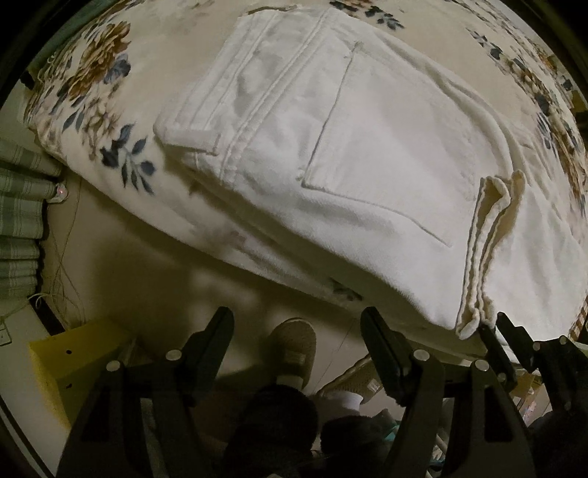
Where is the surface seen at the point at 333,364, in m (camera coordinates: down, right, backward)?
(0.344, 0.114, -0.601)

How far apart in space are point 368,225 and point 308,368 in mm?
563

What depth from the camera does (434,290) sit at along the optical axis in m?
0.138

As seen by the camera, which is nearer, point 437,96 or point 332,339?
point 437,96

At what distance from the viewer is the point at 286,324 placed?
59.8cm

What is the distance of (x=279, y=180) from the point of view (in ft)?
0.391

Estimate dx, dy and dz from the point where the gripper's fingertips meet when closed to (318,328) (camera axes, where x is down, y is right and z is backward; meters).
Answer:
(0.189, 0.067, -0.475)

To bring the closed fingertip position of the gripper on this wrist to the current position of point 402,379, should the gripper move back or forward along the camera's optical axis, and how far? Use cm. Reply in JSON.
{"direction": "back", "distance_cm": 6.6}

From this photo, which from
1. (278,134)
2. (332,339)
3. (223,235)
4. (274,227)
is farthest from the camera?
(332,339)

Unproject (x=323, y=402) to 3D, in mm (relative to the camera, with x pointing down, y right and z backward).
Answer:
(447, 84, -540)

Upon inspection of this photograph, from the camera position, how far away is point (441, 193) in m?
0.145

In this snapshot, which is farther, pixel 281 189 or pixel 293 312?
pixel 293 312

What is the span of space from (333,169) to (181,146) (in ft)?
0.321

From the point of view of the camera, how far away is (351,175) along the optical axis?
12.1 centimetres

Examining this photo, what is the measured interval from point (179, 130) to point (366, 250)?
145mm

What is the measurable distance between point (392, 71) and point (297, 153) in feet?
0.400

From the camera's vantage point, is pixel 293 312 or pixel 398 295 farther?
pixel 293 312

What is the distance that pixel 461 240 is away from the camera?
0.497ft

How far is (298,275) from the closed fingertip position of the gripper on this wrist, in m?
0.061

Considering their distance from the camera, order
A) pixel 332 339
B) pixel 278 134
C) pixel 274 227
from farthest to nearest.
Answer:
pixel 332 339 → pixel 274 227 → pixel 278 134

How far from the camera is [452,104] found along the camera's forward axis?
13.4cm

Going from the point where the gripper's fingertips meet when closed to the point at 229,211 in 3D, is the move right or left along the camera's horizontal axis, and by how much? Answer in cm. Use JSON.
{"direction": "left", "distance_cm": 5.1}

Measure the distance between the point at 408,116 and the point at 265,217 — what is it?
135 mm

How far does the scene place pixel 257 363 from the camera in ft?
1.973

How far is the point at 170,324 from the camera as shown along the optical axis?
599mm

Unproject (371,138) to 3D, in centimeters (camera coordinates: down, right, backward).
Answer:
(-7.2, 5.0, -12.9)

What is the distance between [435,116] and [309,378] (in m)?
0.681
